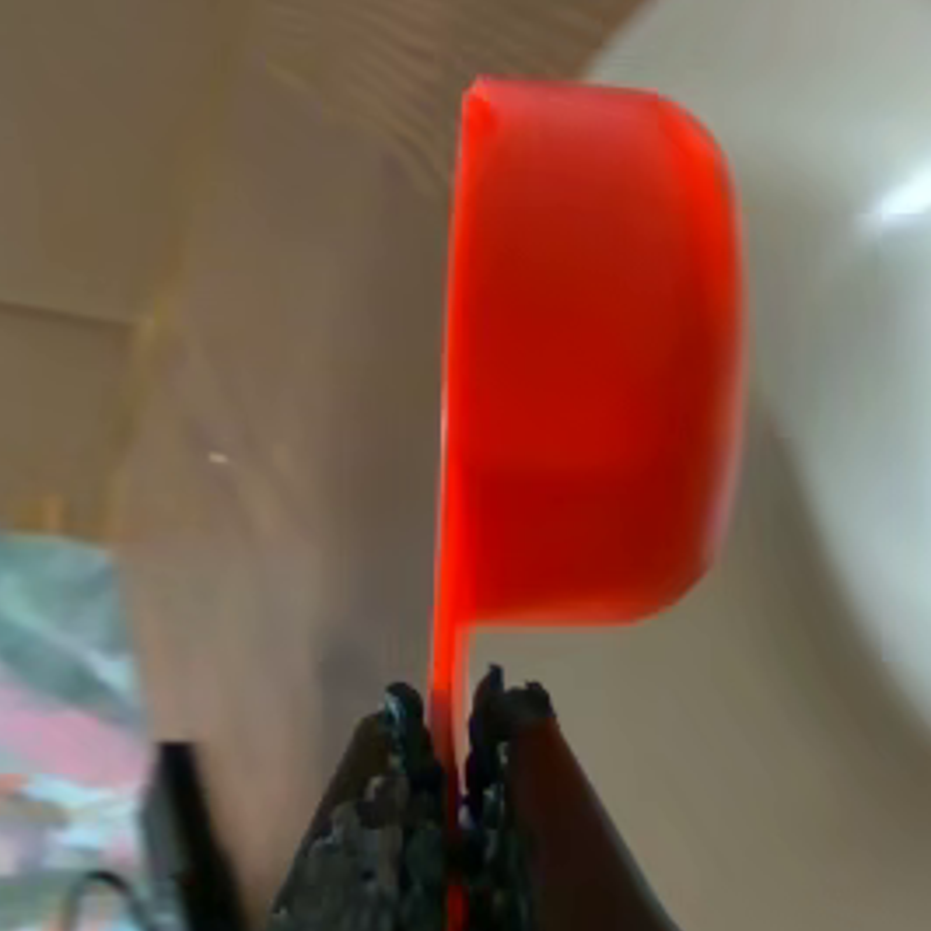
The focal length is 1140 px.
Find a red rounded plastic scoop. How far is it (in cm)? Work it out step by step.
Pixel: (593, 358)
Endpoints: (444, 424), (735, 439)
Span in the image = sqrt((735 - 444)**2 + (439 - 424)**2) = 291 px
Real span ~ 2.7 cm
Distance = focal length * real span / span in the image = 1140 * 2.7 / 291 = 10.6 cm
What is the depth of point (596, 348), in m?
0.097
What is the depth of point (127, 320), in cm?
96.2
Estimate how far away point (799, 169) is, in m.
0.220
